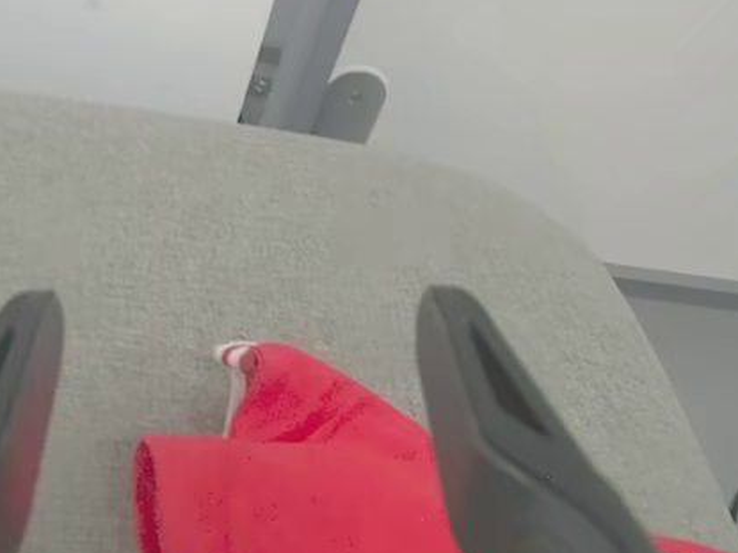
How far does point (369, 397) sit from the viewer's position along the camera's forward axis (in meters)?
0.263

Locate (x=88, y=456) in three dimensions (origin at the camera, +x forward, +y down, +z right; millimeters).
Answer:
(256, 54, -82)

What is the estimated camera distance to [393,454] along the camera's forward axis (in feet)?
0.798

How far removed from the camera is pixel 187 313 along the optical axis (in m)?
0.307

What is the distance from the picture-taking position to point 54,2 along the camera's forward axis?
1.644 ft

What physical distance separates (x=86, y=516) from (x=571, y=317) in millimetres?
227

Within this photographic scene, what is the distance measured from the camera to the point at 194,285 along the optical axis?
1.044ft

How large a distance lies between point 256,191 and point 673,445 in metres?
0.187

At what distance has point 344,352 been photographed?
32.4 cm

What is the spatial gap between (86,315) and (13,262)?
0.109ft

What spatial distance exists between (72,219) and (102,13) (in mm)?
253

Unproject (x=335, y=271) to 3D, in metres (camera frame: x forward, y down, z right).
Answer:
(0.355, -0.002, -0.014)

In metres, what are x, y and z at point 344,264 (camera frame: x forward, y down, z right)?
(0.361, -0.005, -0.010)

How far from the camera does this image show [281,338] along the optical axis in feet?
1.043

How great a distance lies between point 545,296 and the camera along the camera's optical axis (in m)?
0.398

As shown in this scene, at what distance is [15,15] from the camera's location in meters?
0.499
